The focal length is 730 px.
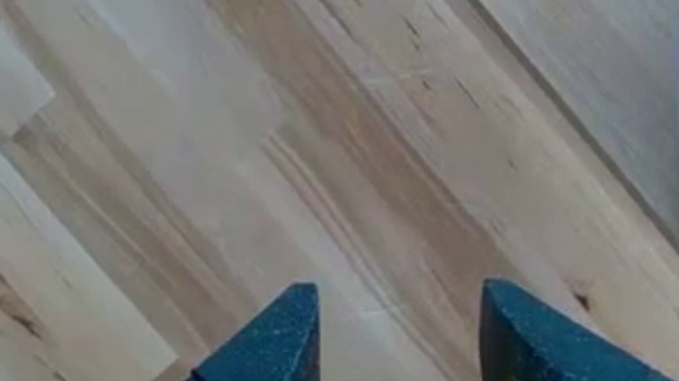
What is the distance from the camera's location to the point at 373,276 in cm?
37.7

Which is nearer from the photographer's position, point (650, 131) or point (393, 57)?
point (650, 131)

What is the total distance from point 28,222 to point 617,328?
0.31 meters

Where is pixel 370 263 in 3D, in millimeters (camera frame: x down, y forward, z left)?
(38, 377, -16)

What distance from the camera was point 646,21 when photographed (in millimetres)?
215

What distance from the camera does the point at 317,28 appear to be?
14.40 inches

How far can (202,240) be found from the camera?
0.38m

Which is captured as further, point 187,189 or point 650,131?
point 187,189

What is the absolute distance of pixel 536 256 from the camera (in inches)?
14.68

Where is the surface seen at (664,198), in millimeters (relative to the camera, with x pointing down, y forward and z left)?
(2, 220, -98)

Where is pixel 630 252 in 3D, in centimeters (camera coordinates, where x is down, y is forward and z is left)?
(3.1, 37.1, -14.9)

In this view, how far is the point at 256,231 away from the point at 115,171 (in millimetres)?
80

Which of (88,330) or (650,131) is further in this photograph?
(88,330)

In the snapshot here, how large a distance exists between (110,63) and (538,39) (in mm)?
236

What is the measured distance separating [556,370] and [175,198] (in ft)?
1.05

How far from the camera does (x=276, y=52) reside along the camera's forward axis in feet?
1.21

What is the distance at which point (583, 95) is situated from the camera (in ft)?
0.71

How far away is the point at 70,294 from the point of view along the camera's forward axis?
15.13 inches

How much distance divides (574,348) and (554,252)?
30.4 centimetres

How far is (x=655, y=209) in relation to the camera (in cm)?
22.1

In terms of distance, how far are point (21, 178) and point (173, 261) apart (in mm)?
91
